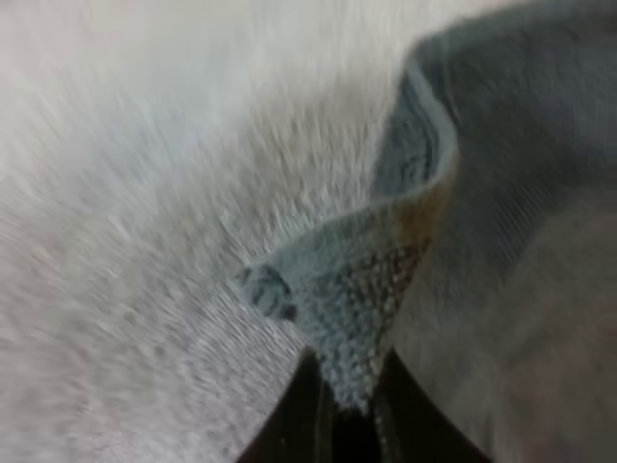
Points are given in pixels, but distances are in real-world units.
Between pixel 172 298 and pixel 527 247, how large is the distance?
18.2 cm

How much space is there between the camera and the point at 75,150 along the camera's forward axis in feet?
0.93

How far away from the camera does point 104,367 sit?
273 mm

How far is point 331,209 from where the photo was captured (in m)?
0.30

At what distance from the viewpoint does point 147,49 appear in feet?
0.97

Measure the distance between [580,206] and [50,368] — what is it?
27.5 centimetres

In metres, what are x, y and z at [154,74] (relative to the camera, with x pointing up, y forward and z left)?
(0.083, 0.295, 0.082)

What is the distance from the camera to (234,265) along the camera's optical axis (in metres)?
0.29

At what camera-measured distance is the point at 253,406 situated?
28.1 cm

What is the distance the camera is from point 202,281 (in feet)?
0.94

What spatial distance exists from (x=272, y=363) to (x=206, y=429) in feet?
0.14

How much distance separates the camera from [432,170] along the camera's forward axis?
0.30 meters

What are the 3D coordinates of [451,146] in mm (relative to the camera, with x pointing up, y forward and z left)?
(50, 304, -68)

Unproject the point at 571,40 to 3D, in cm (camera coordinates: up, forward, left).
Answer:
(11.2, 32.8, -13.9)

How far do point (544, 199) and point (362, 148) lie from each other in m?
0.10

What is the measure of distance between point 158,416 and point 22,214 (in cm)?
11.3

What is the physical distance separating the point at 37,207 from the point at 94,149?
0.04 meters

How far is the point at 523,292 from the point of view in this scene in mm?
297
